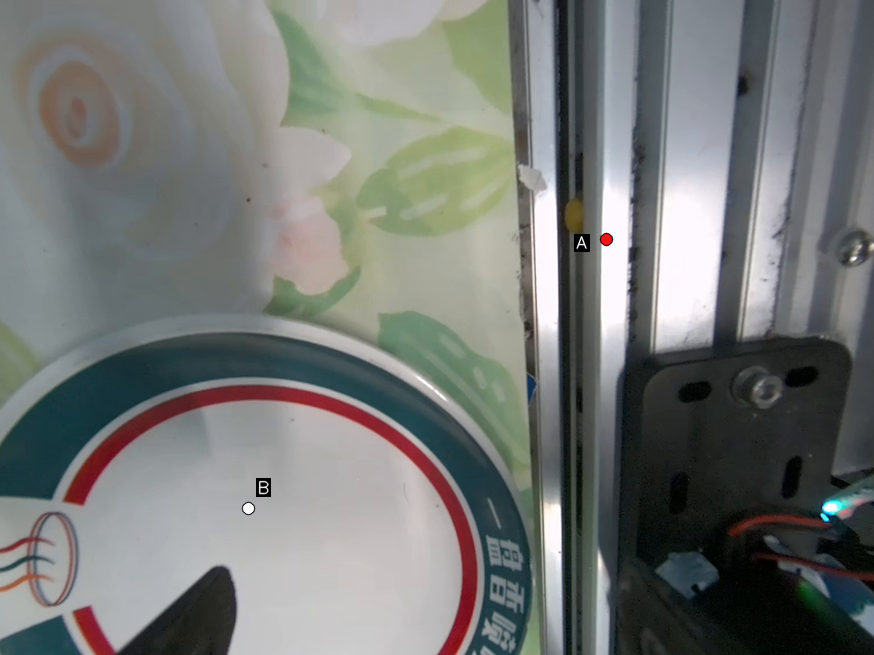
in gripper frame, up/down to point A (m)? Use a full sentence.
In tool coordinates, the vertical delta from the gripper's pointing axis to point A is 0.065 meters up.
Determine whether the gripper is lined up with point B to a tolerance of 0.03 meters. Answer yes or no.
No
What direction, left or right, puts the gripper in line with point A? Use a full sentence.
The lateral correction needed for point A is to the right.
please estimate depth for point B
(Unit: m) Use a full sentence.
The estimated depth of point B from the camera is 0.138 meters.
